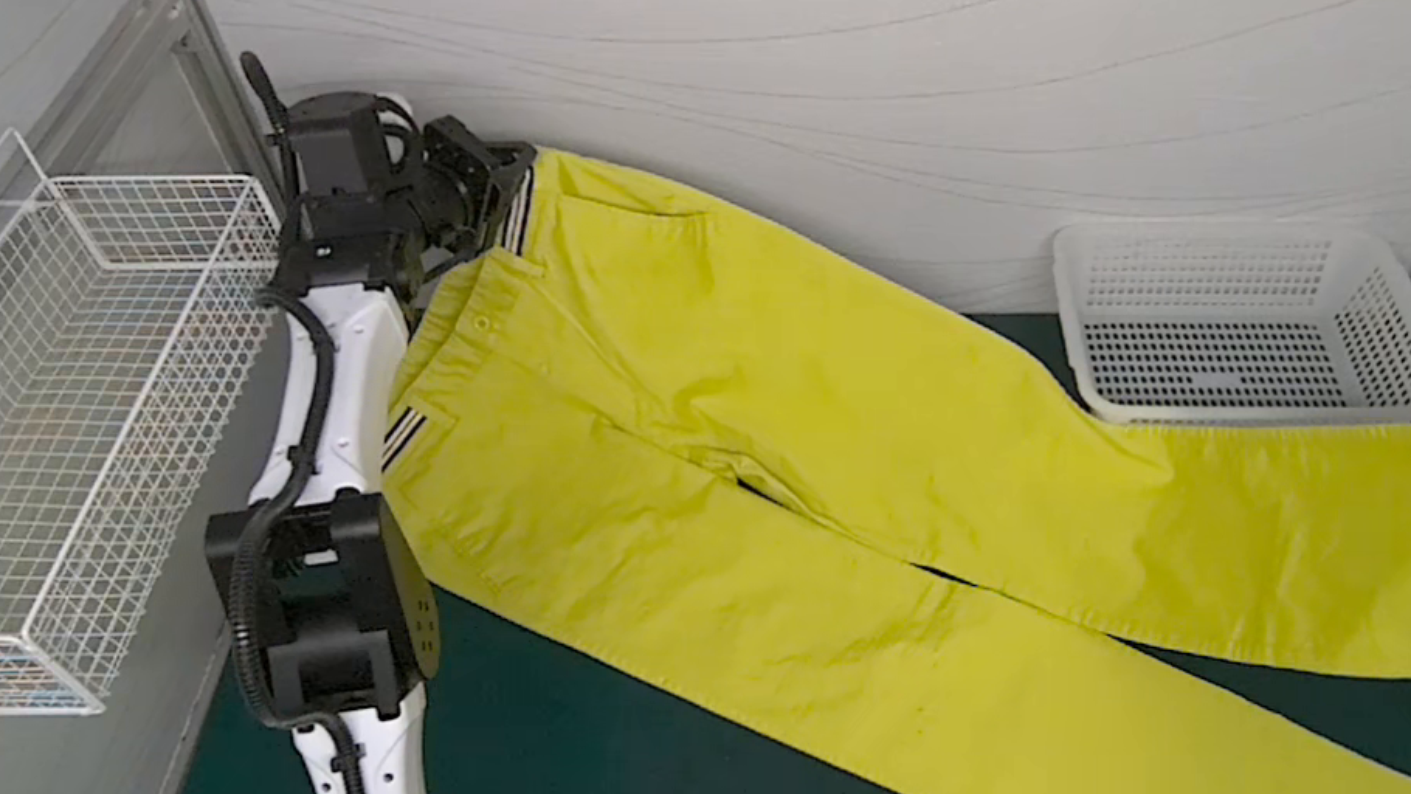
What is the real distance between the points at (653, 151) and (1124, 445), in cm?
53.5
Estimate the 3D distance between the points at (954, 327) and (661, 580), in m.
0.357
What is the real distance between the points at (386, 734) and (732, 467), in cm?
48.8
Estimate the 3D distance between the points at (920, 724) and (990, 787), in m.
0.076
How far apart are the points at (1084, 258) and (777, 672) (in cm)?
53.9
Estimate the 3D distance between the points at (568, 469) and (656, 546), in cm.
12.7
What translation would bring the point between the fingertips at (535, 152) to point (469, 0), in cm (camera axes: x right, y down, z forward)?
-6.6, -13.9, 2.9
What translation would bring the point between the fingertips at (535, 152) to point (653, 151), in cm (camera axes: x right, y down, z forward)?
7.6, -3.9, 15.4
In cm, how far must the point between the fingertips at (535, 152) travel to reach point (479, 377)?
22.0
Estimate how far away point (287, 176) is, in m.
0.767
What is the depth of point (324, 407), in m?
0.658
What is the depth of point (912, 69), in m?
1.039
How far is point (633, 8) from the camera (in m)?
0.991
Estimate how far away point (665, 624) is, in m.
0.991
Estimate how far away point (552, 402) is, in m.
1.070
